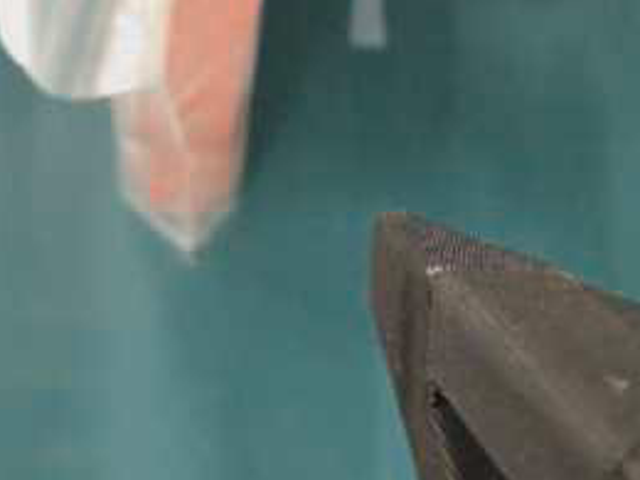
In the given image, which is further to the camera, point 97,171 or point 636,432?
point 97,171

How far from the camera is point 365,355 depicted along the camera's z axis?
1.351ft

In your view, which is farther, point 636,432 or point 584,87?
point 584,87

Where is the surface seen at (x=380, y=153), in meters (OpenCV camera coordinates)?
(0.016, -0.023, 0.424)

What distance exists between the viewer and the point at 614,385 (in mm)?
104

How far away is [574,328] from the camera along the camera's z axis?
0.115 metres

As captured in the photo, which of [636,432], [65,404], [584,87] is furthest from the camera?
[584,87]

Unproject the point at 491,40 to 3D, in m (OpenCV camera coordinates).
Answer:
(0.046, -0.054, 0.437)

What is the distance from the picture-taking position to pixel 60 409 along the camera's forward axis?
15.52 inches

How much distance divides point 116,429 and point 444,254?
270 millimetres

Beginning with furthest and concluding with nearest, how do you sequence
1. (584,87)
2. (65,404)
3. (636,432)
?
(584,87), (65,404), (636,432)

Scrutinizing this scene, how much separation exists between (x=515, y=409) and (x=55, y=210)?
298 mm

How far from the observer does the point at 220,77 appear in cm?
30.6

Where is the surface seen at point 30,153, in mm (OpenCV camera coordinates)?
(-74, -22, 406)

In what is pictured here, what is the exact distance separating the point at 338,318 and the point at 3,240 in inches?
3.45

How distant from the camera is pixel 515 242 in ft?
1.396

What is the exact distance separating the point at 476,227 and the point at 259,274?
0.059m

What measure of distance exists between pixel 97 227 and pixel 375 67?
0.283 feet

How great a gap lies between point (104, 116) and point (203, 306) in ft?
0.183

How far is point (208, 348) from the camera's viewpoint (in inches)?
15.93

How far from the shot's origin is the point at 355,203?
42.0 centimetres

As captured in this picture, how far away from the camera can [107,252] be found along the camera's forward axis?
0.405 m
